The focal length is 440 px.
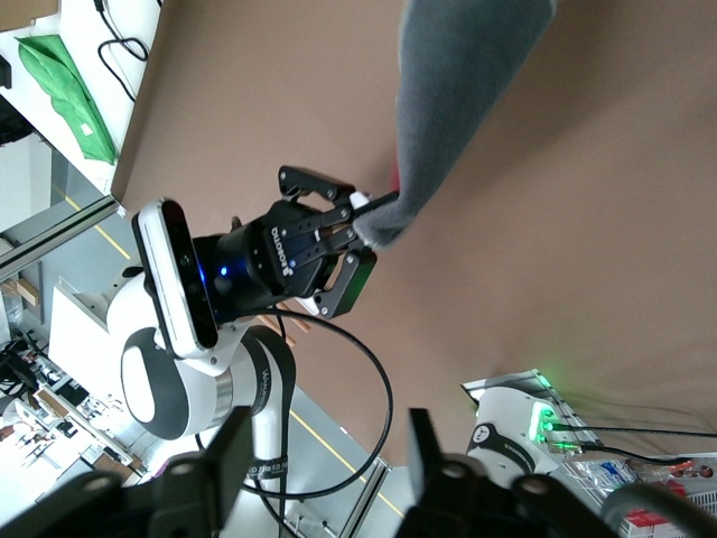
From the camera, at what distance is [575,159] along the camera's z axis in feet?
1.854

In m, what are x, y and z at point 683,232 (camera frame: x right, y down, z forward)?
(0.416, -0.049, 0.554)

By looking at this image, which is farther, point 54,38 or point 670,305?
point 54,38

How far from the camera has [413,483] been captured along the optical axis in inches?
5.36

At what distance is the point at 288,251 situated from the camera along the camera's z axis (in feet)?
1.083

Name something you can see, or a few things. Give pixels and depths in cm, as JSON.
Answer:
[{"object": "towel", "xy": [448, 101], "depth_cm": 29.8}]

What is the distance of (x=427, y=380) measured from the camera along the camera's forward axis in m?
1.033

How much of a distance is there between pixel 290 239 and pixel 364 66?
41.0cm

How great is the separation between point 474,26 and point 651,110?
329mm

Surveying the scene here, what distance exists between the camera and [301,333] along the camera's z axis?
3.887 ft

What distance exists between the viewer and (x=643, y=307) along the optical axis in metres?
0.646

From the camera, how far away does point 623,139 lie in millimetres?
523

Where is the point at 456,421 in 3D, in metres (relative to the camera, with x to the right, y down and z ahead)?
(0.238, 0.377, 1.079)

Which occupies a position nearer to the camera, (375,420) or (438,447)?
(438,447)

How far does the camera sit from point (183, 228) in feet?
1.064

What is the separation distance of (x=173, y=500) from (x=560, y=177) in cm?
60.9

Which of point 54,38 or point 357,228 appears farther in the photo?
point 54,38

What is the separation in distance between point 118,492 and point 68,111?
4.081 feet
